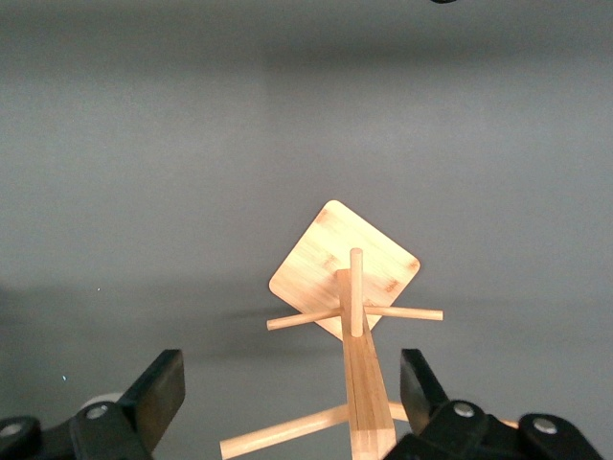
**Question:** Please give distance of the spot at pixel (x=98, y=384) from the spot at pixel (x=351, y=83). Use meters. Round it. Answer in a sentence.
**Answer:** The vector from the spot at pixel (x=98, y=384) to the spot at pixel (x=351, y=83) has a length of 0.60 meters.

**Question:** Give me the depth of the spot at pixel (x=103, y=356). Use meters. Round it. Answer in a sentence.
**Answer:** Looking through the camera, the spot at pixel (x=103, y=356) is about 0.58 meters away.

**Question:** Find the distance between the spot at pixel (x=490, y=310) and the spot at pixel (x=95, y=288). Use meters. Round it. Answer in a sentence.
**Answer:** In the real scene, the spot at pixel (x=490, y=310) and the spot at pixel (x=95, y=288) are separated by 0.59 meters, point to point.

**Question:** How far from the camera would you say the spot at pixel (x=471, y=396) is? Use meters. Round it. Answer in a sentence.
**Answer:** In this image, the depth of the spot at pixel (x=471, y=396) is roughly 0.56 meters.

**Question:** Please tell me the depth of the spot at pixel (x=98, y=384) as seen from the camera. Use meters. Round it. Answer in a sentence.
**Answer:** The spot at pixel (x=98, y=384) sits 0.58 meters from the camera.

